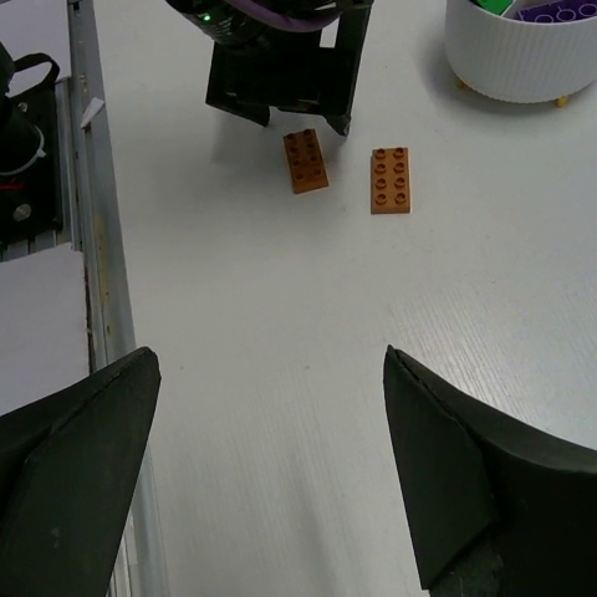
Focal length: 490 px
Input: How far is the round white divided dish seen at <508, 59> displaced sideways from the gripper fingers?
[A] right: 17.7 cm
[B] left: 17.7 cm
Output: A
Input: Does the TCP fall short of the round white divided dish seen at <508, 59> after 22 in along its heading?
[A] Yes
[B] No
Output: B
